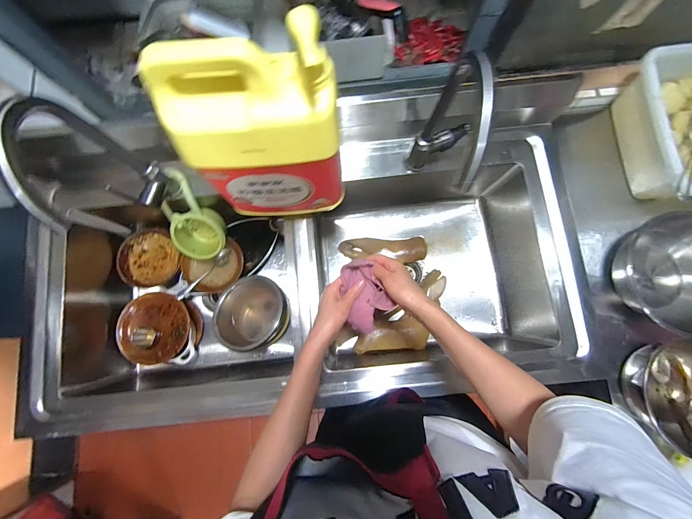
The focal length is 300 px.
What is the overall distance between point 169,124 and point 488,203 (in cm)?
79.8

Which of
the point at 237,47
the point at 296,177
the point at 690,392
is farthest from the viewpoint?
the point at 690,392

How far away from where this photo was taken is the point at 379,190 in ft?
2.993

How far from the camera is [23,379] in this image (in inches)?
24.32

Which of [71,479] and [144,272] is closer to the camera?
[144,272]

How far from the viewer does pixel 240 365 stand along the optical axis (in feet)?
2.735

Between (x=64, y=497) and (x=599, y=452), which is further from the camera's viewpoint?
(x=64, y=497)

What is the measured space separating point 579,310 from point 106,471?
1.984 metres

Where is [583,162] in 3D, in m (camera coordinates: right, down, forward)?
(0.560, -0.229, 0.707)

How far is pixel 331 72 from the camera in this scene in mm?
372

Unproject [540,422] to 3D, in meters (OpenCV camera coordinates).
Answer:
(0.197, 0.165, 0.304)

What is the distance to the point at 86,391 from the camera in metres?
0.675

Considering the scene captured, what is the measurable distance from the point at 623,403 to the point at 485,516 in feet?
1.999

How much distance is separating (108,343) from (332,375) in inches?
24.03

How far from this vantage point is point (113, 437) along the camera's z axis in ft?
4.588

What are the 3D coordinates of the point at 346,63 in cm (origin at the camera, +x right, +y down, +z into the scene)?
(0.0, -40.7, 62.3)

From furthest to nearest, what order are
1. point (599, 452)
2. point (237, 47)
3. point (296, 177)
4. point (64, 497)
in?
1. point (64, 497)
2. point (296, 177)
3. point (237, 47)
4. point (599, 452)

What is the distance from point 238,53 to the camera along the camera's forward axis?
0.340 meters

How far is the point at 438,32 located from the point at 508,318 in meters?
0.758

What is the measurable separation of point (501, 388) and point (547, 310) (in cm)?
36.6

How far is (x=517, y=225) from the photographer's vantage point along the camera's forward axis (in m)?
0.739

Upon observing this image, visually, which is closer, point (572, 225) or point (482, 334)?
point (572, 225)

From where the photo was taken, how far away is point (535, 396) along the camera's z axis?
358 millimetres
